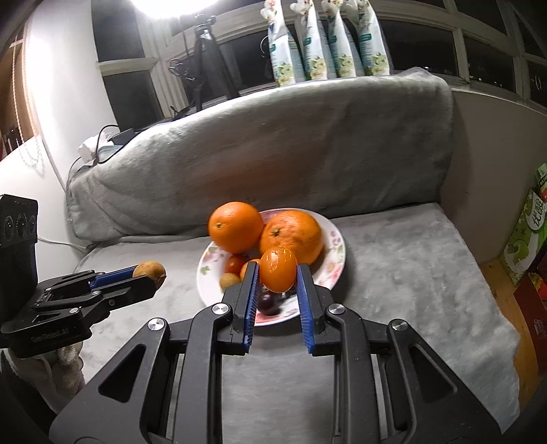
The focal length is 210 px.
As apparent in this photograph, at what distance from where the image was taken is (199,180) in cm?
28.3

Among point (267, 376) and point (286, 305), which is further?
point (286, 305)

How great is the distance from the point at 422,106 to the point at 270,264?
0.859 ft

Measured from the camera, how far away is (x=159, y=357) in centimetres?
5.0

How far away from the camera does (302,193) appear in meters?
0.29

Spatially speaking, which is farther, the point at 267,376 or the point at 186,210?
the point at 186,210

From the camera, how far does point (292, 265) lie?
0.12 metres

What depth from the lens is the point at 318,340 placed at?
67mm

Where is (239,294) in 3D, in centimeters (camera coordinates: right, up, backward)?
(-1.6, -3.6, -9.0)

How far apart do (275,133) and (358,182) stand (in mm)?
129

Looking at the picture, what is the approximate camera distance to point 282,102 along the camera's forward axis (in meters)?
0.22

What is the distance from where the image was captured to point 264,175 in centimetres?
27.9

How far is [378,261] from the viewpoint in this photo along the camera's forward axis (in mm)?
222

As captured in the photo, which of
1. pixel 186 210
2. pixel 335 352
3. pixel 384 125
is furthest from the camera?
pixel 186 210

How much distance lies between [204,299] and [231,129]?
20.4 cm

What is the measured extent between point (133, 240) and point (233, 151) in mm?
330

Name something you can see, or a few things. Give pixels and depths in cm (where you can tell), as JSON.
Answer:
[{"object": "green carton", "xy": [527, 236]}, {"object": "small orange fruit", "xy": [278, 269], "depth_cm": 11.5}, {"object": "brown fruit", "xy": [149, 271], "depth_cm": 14.1}]

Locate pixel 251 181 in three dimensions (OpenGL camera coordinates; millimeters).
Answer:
(-32, 47, -284)
